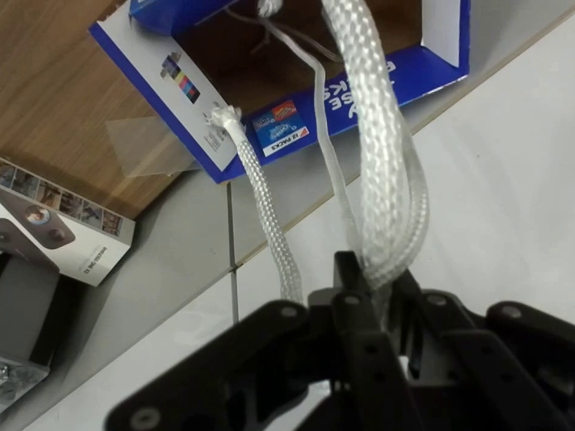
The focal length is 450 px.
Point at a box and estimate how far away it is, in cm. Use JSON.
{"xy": [11, 214], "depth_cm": 60.9}
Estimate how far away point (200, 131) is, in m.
0.39
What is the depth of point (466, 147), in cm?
34.9
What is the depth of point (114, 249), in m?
0.67
